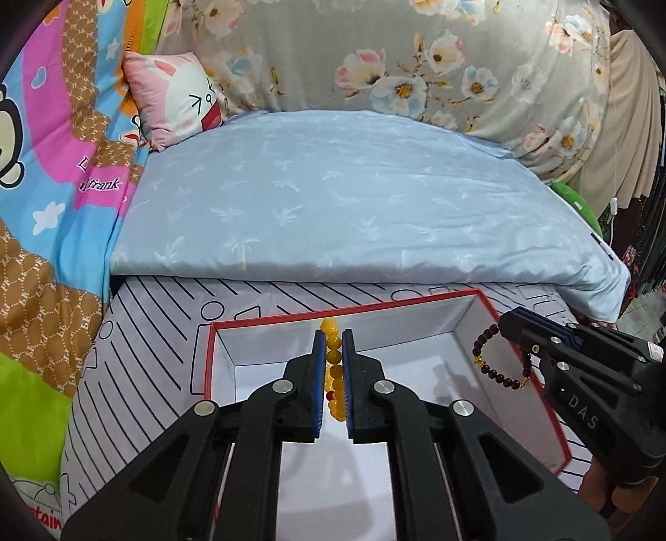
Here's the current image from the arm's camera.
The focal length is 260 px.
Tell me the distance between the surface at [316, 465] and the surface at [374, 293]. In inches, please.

Approx. 7.3 inches

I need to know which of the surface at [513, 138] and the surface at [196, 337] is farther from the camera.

The surface at [513, 138]

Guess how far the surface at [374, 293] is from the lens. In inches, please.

Approx. 11.0 inches

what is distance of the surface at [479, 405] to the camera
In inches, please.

Approx. 7.2 inches

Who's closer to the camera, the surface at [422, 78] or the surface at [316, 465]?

The surface at [316, 465]

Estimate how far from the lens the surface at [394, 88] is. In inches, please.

Approx. 29.9 inches

